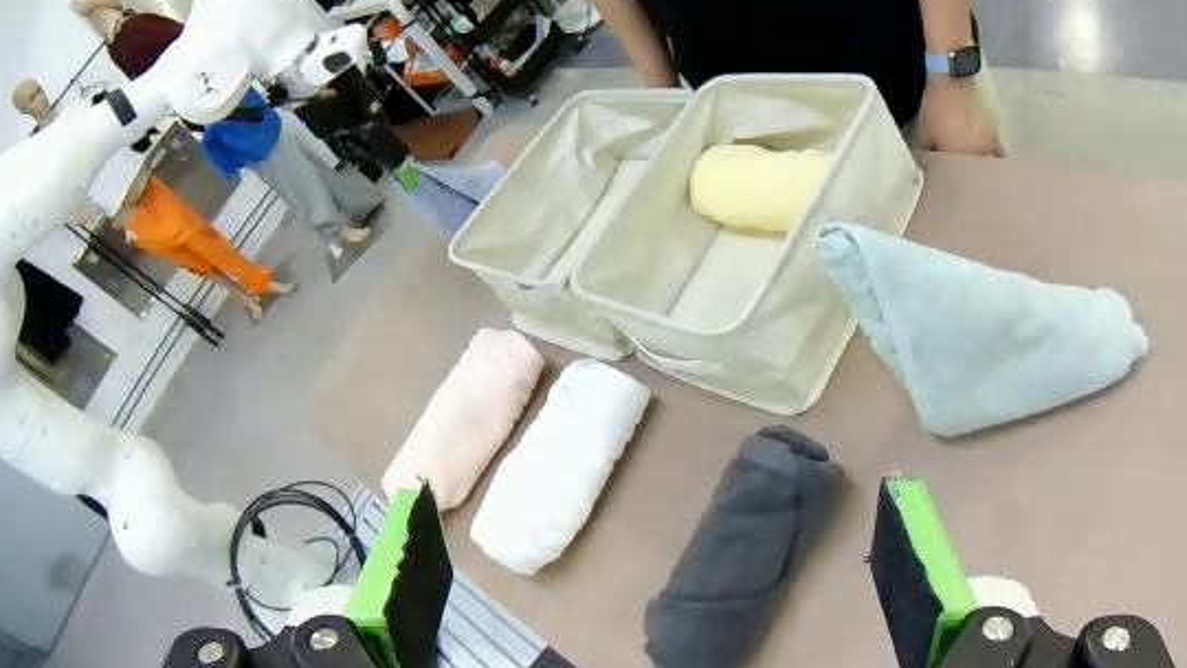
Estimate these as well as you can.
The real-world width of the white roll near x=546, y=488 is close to 8.6 centimetres.
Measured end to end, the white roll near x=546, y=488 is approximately 20.9 centimetres.
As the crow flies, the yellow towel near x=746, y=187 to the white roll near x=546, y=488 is 34.0 centimetres.
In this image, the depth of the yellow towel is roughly 77.1 centimetres.
